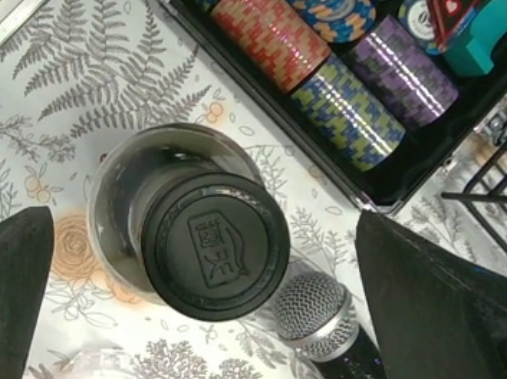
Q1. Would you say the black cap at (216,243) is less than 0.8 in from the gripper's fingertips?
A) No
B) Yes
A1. A

